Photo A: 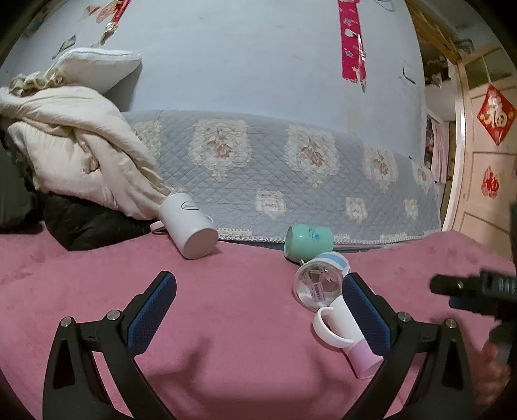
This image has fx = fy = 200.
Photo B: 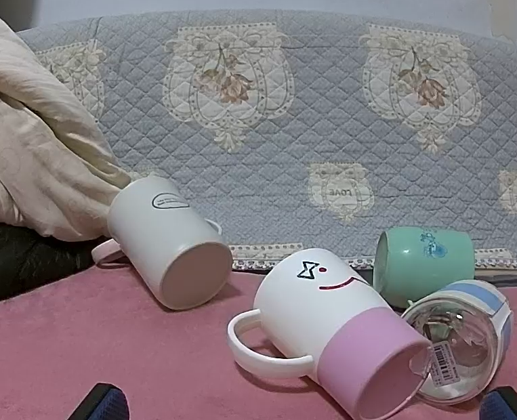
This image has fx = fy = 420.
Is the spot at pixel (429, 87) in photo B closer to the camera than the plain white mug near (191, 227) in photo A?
no
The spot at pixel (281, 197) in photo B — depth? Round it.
57 cm
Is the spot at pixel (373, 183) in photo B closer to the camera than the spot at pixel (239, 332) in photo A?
no
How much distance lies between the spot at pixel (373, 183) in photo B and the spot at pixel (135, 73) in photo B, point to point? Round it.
40 cm
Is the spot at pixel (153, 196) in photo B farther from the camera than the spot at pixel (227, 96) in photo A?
no
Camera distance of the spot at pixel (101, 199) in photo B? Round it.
43 cm
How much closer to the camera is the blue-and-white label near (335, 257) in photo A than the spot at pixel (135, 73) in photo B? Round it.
31 cm
